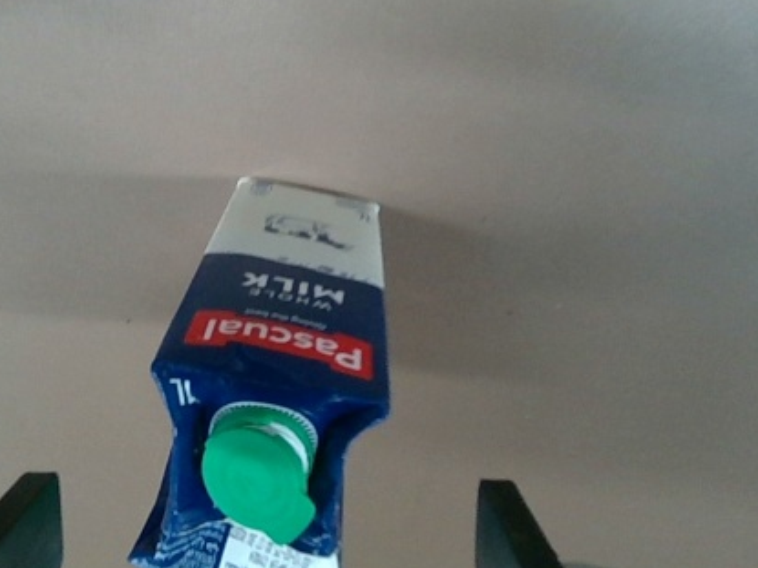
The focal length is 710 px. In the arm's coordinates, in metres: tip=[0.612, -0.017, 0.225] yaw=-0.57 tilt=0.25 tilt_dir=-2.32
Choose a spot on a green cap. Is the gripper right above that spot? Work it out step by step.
Green cap: at (262, 444)
Going straight down, the gripper lands at: (279, 450)
Error right in the image ~ -0.006 m
Error up in the image ~ 0.001 m
Image right, in the arm's axes = (cos(yaw), sin(yaw)) = (cos(-0.57), sin(-0.57)) = (0.842, -0.540)
Image up, in the arm's axes = (-sin(yaw), cos(yaw)) = (0.540, 0.842)
Move = error right * image right + error up * image up = -0.006 * (0.842, -0.540) + 0.001 * (0.540, 0.842) = (-0.005, 0.004) m
Target = tip + move = (0.612, -0.017) + (-0.005, 0.004) = (0.607, -0.013) m
Distance to move = sqrt((-0.005)**2 + 0.004**2) = 0.006 m
Lined up (within 0.02 m)? 0.006 < 0.02, so yes
